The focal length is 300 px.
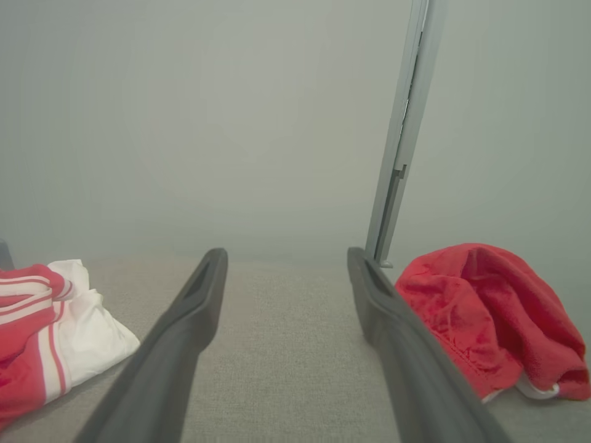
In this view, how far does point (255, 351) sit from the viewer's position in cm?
28.7

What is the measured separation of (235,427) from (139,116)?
656 mm

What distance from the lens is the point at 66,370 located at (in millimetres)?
225

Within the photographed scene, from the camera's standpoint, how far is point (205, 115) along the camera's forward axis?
2.195 ft

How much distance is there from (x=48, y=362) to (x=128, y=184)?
557mm

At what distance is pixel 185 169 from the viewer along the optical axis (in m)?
0.702

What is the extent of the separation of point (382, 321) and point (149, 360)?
0.056 metres

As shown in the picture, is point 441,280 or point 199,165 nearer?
point 441,280

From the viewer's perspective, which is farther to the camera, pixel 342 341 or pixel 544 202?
pixel 544 202

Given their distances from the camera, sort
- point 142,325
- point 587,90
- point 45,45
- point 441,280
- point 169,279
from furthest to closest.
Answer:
point 587,90
point 45,45
point 169,279
point 142,325
point 441,280

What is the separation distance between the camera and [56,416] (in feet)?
0.688

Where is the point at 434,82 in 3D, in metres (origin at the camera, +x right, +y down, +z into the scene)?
(0.311, -0.310, 0.683)

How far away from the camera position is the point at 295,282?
42.4 centimetres

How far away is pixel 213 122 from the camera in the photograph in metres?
0.674

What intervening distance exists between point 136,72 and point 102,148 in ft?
0.609

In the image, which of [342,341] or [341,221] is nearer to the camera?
[342,341]

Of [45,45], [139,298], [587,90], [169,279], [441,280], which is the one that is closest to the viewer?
[441,280]

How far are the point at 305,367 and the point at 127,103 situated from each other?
655mm

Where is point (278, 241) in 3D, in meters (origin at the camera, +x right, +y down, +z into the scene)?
(-0.043, 0.052, 0.775)

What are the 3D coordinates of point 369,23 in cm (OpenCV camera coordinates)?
(15.4, -41.0, 63.4)

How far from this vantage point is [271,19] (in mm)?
621

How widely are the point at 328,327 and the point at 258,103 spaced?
519mm

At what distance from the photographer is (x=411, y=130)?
2.349ft
